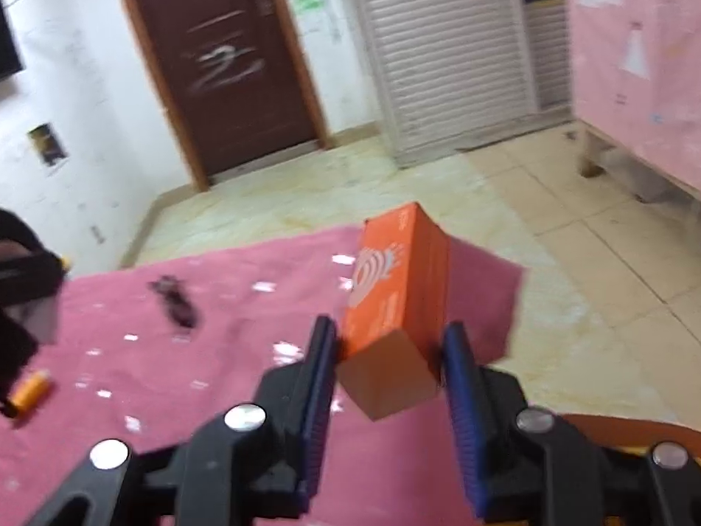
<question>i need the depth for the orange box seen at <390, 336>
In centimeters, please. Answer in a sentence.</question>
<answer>In this image, the depth of the orange box seen at <390, 336> is roughly 10.9 cm.</answer>
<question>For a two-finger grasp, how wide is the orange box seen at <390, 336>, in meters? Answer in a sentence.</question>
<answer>A grasp on the orange box seen at <390, 336> requires a jaw opening of about 0.028 m.</answer>
